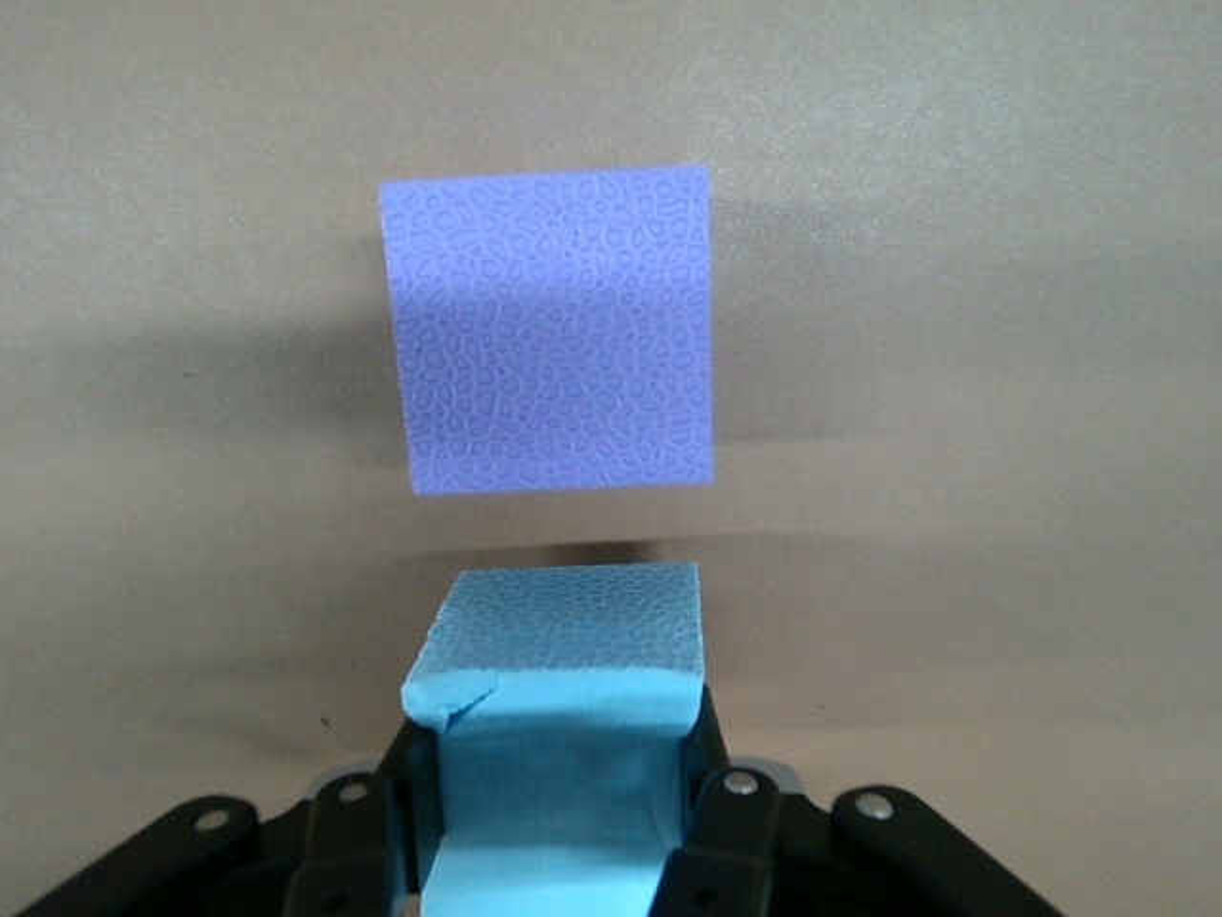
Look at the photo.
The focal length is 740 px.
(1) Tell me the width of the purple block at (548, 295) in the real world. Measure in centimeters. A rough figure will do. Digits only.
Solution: 6
